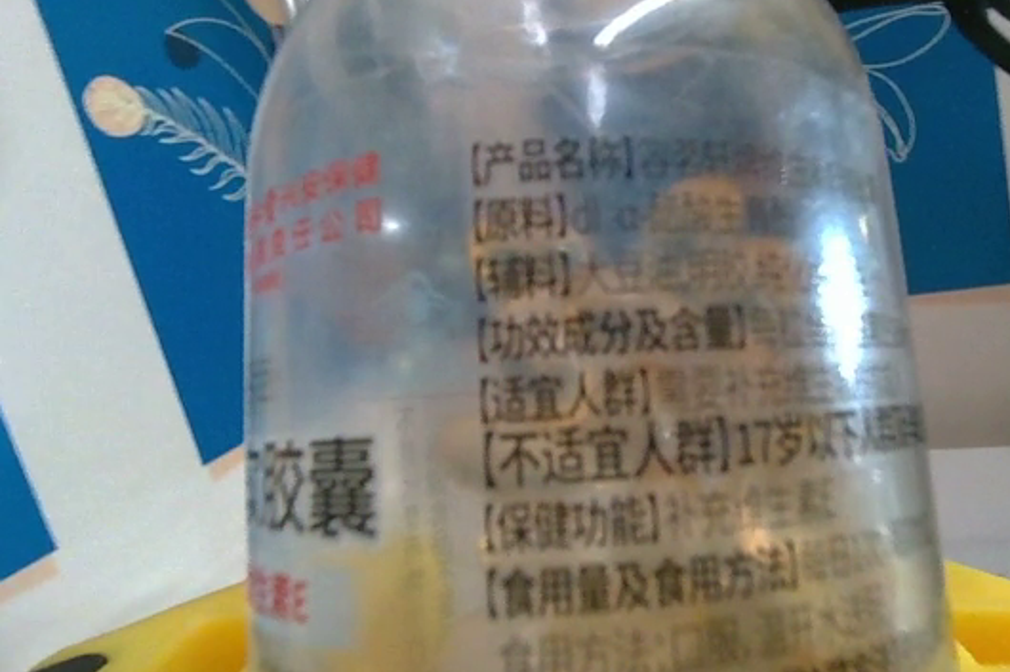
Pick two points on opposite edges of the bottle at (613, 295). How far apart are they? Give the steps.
True size ≈ 5.2 cm
Opposite edges: (248, 295), (904, 295)
Size in pixels = 904 - 248 = 656 px
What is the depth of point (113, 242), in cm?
59.9
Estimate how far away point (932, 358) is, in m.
0.69
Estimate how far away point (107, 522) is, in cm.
56.6
